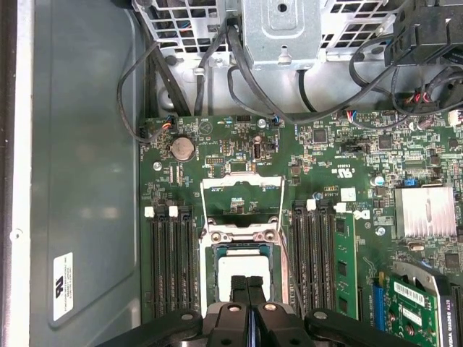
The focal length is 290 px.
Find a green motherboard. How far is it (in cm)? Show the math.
Location: (354, 200)
Edges: (301, 126), (301, 311)
Size in the image = 311 - 126 = 185 px
True size ≈ 16.2 cm
Depth = focal length · true size / size in the image = 290 · 16.2 / 185 = 25.4 cm
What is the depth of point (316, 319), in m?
0.10
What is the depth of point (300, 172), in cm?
25.5
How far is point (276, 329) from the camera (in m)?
0.10
